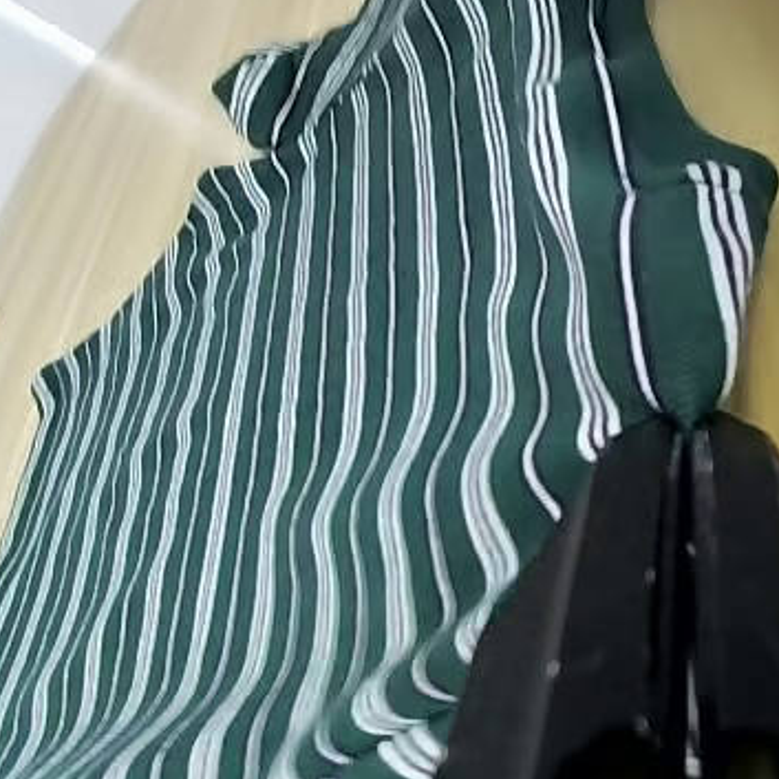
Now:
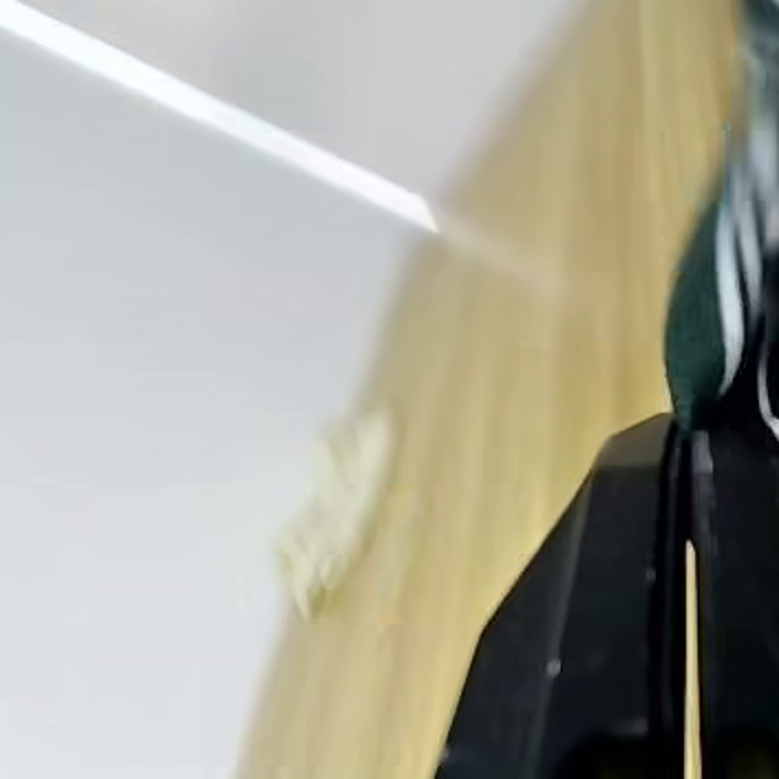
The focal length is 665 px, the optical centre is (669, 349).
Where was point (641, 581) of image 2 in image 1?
on the gripper
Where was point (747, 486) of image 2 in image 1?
on the gripper
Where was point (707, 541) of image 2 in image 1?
on the gripper
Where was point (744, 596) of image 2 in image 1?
on the gripper
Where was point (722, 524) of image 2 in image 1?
on the gripper
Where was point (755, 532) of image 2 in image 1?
on the gripper
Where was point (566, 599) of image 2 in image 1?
on the gripper
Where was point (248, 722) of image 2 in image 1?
out of view
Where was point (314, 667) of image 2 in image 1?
out of view
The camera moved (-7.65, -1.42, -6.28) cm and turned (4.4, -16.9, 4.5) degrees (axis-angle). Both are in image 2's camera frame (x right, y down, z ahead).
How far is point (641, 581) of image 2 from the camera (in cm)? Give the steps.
Match in image 1: it moves with the camera, so can't triangulate
Depth ~ 6.4 cm
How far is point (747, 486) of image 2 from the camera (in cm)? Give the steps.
Match in image 1: it moves with the camera, so can't triangulate
Depth ~ 7.5 cm
